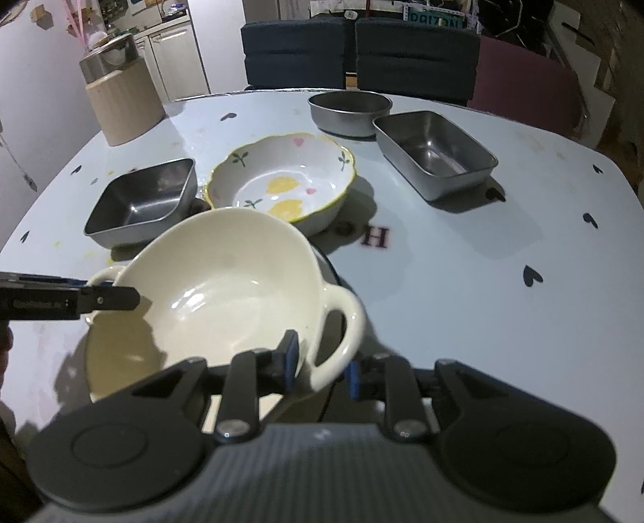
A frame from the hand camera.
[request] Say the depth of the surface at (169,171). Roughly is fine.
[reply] 31 centimetres
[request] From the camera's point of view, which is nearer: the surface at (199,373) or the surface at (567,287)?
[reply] the surface at (199,373)
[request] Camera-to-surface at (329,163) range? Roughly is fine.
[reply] 32 centimetres
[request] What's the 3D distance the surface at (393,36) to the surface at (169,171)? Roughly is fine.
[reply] 73 centimetres
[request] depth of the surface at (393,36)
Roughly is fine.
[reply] 63 centimetres
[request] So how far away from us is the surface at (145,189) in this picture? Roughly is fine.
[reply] 33 centimetres
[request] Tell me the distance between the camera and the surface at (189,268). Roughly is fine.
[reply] 22 centimetres
